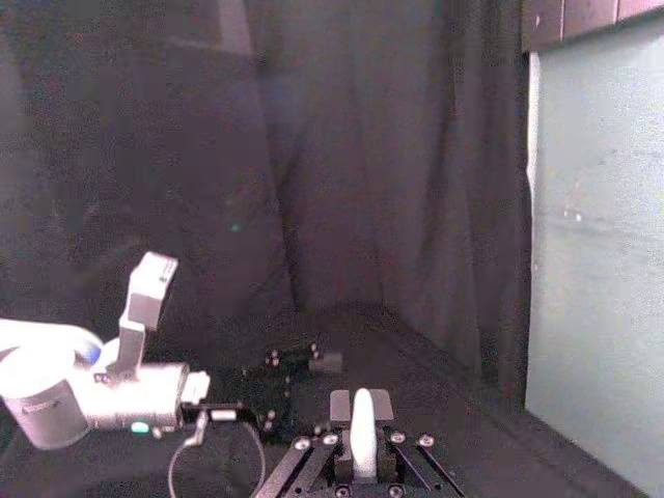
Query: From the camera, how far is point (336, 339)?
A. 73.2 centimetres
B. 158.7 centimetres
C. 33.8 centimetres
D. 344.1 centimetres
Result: A. 73.2 centimetres
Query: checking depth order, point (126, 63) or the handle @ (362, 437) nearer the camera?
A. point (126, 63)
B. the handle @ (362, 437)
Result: B. the handle @ (362, 437)
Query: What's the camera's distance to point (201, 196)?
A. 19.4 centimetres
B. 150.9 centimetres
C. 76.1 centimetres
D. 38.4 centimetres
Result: C. 76.1 centimetres
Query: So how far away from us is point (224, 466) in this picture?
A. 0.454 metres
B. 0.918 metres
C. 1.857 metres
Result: A. 0.454 metres
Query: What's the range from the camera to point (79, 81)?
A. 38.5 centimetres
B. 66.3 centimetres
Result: B. 66.3 centimetres
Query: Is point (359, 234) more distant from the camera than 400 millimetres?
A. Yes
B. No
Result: A. Yes
